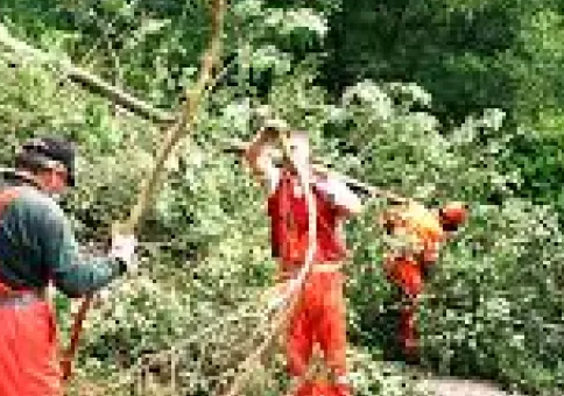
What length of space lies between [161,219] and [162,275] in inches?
25.8

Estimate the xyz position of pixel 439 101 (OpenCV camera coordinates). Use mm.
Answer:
(1686, -1026, 17225)

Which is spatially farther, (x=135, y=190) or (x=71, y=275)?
(x=135, y=190)

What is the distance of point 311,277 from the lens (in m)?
9.37

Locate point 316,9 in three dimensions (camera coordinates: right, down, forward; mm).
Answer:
(352, -1926, 16544)

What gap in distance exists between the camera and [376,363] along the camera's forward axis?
1084 cm

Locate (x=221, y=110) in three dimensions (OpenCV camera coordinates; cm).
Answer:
(-45, -66, 1205)

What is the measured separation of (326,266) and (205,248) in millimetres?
1348

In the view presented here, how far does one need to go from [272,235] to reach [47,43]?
3161 millimetres

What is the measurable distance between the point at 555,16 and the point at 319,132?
694 cm

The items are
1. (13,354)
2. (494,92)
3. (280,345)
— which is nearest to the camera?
(13,354)

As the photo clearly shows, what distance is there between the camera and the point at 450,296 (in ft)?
38.9

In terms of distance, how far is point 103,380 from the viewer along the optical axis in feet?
27.0

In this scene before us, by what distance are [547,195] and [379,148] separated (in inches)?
268

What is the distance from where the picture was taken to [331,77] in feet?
57.5

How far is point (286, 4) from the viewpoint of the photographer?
16781 millimetres

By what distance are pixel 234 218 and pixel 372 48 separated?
22.0ft

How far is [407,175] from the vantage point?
12.6 meters

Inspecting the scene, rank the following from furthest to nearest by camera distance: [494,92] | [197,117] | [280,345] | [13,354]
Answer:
[494,92] → [197,117] → [280,345] → [13,354]

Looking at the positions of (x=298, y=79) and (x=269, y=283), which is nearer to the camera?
(x=269, y=283)

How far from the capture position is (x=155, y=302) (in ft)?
30.9

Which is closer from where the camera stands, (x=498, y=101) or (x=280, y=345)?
(x=280, y=345)

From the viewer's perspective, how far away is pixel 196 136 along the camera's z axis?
1140 centimetres
